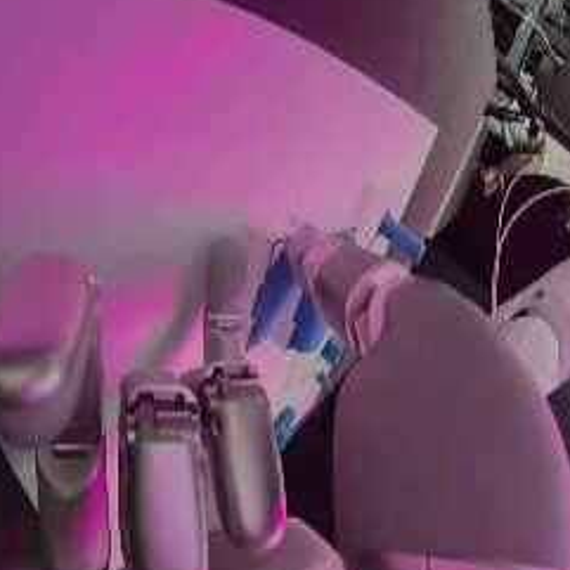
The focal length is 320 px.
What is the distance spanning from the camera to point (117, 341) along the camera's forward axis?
103mm

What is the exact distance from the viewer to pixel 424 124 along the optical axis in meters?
0.272

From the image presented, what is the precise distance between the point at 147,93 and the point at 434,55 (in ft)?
0.762

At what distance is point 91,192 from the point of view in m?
0.074

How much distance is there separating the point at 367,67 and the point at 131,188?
0.426 ft

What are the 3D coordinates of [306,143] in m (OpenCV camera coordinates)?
(0.010, -0.052, 0.142)

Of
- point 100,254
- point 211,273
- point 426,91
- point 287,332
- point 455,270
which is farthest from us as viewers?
point 455,270

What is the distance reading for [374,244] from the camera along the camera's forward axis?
0.305m

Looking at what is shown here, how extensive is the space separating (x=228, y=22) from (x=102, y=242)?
2.46 inches

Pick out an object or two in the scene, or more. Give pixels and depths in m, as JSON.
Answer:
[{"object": "white task board", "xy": [74, 126], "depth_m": 0.063}]

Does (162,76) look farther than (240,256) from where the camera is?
No

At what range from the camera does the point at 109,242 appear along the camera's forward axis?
0.278ft

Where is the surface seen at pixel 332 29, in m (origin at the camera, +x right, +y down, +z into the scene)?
(0.020, -0.086, 0.119)

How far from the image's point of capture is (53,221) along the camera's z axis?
68 millimetres

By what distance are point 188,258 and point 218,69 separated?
0.054m

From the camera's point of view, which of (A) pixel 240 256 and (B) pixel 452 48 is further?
(B) pixel 452 48

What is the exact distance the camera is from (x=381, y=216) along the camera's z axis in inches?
11.42

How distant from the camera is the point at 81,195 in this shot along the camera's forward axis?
0.235ft
